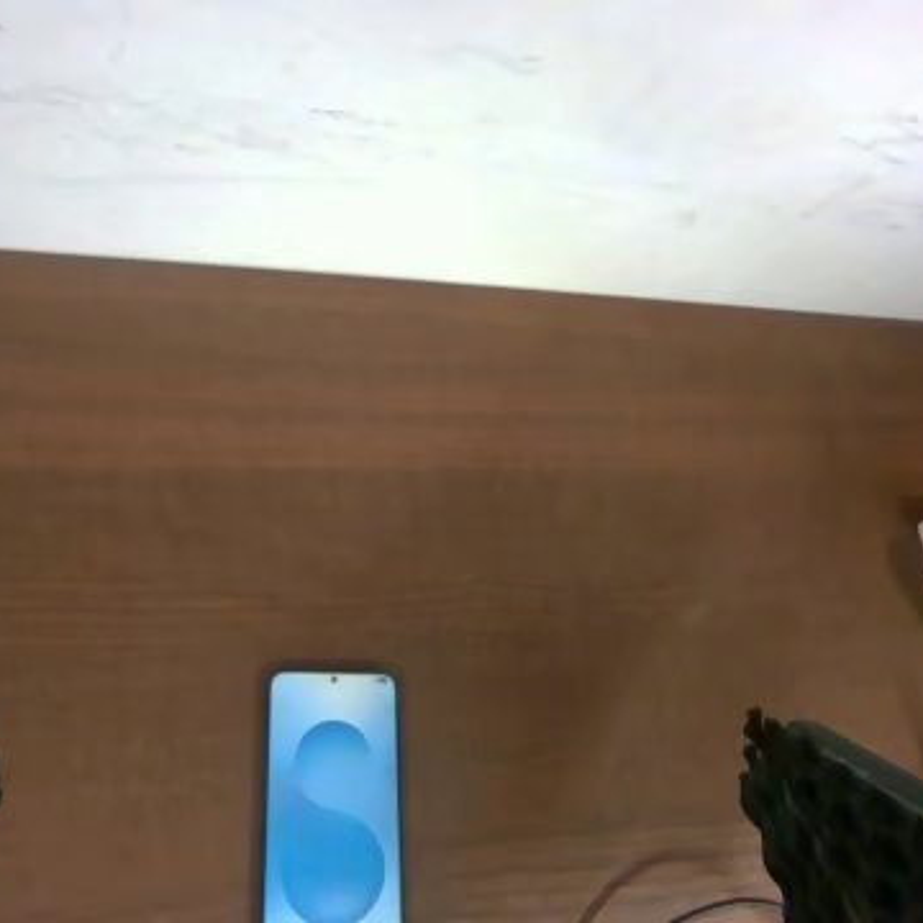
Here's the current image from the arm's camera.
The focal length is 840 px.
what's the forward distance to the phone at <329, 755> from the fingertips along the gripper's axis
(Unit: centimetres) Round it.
27 cm
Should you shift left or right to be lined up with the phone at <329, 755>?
left
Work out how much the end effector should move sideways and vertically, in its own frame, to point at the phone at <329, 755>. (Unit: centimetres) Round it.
3 cm left, 28 cm down
